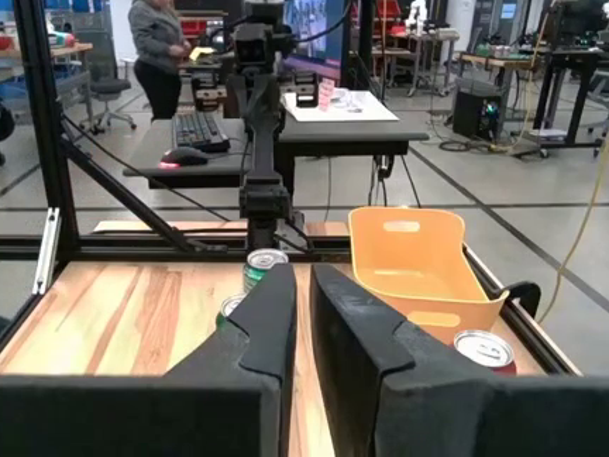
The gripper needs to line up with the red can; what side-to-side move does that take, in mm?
right 210
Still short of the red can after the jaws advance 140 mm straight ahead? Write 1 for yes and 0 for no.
1
